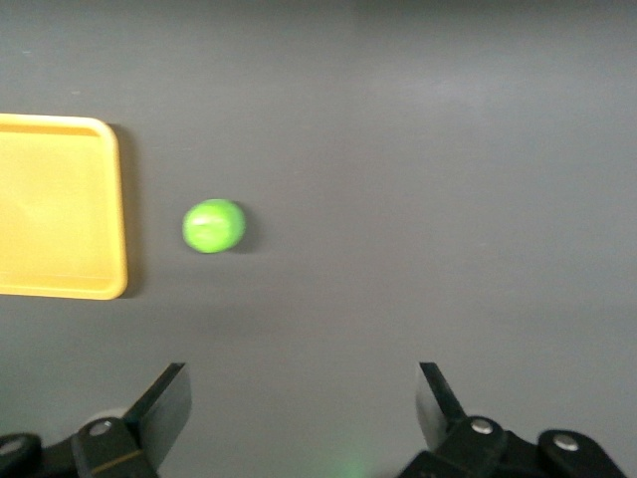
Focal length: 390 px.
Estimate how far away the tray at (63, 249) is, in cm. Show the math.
Actual size ~ 26.3 cm
Edge pixels: (63, 118), (63, 296)
Size in the image = 296 - 118 = 178 px
Distance = focal length * actual size / size in the image = 390 * 26.3 / 178 = 57.6 cm
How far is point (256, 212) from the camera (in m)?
0.571
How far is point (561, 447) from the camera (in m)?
0.094
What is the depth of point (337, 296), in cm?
59.3
